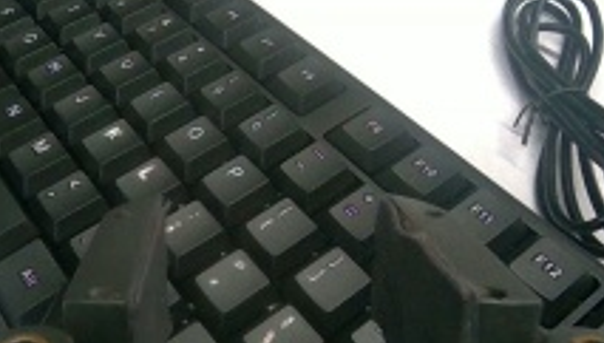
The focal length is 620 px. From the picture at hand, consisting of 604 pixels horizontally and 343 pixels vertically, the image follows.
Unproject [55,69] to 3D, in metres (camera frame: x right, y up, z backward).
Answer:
(-0.078, 0.032, -0.188)

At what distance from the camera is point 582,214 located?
0.613 feet

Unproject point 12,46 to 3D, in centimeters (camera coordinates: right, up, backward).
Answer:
(-9.5, 4.1, -19.4)

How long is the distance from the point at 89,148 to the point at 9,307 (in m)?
0.05

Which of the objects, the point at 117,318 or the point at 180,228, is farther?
the point at 180,228

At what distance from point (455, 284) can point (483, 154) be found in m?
0.14

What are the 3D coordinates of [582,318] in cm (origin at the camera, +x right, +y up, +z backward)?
(6.1, -3.3, -14.4)

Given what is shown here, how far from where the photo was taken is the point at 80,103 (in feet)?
0.58

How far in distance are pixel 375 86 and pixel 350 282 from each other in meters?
0.10

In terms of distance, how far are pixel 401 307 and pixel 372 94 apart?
107mm

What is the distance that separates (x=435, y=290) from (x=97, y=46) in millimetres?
152

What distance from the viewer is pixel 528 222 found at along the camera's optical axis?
160 millimetres

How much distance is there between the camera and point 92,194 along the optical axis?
0.16 m

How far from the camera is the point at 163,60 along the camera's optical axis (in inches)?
7.62

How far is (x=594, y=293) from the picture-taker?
0.485 ft

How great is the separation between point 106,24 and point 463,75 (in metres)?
0.12

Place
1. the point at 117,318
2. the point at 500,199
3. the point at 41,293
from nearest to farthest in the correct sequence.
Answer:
the point at 117,318
the point at 41,293
the point at 500,199

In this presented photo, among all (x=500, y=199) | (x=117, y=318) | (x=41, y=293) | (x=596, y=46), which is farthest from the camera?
(x=596, y=46)

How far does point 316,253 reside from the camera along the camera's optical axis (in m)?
0.15

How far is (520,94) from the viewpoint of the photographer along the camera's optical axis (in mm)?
225

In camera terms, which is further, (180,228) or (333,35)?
(333,35)

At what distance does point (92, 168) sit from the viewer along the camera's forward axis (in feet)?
0.55

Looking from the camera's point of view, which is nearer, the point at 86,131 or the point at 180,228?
the point at 180,228
